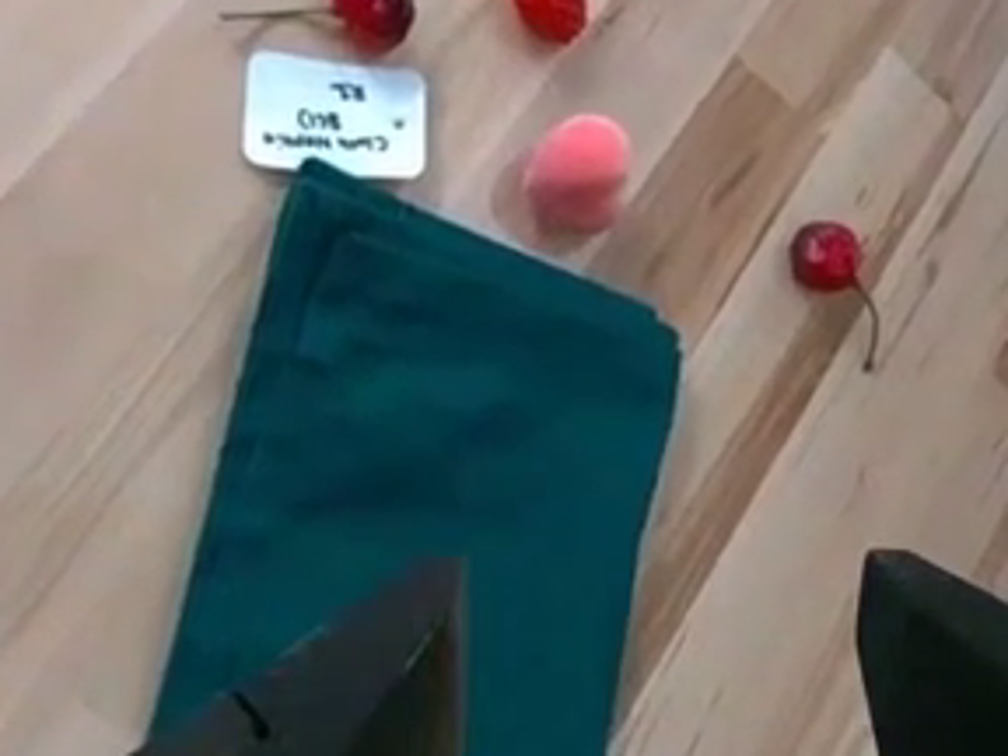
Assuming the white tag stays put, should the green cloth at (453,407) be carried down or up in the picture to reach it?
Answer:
up
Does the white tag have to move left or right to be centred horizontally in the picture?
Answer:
right
